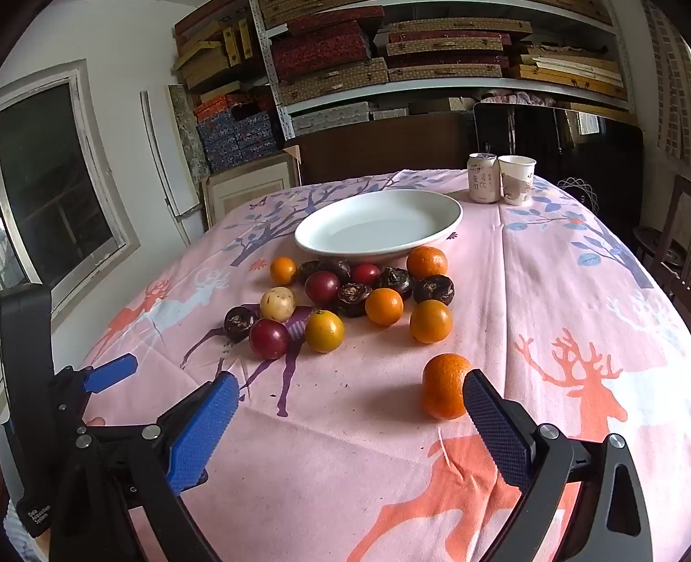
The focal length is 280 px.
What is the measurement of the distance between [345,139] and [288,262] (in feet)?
3.58

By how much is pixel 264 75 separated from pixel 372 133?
0.94 m

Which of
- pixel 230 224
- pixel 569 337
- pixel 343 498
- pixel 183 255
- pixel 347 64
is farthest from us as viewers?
pixel 347 64

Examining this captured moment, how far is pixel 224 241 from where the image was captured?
1.874ft

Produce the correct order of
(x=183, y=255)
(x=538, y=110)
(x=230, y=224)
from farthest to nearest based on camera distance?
1. (x=538, y=110)
2. (x=230, y=224)
3. (x=183, y=255)

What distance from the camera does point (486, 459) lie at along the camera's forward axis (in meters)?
0.14

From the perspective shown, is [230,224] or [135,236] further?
[135,236]

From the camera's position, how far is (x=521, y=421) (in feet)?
0.22

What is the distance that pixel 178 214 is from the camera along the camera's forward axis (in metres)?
1.39

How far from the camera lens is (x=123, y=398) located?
24.3 centimetres

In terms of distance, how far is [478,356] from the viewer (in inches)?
8.19

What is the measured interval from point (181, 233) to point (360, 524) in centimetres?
167.5

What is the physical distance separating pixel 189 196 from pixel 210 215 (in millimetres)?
184

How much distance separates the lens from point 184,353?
0.972 feet

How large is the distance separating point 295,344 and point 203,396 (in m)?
0.19

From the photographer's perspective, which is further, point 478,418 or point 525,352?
point 525,352

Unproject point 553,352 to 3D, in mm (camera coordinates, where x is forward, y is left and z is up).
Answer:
(185, -176, -59)

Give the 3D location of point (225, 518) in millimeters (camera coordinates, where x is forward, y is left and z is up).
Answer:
(126, 84, -161)

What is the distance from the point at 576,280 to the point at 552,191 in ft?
1.07

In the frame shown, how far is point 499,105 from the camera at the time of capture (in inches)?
34.33

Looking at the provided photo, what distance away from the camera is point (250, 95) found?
4.967 ft

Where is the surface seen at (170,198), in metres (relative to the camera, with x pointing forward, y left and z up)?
(1.312, 0.988, 0.478)

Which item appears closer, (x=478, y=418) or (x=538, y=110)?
(x=478, y=418)
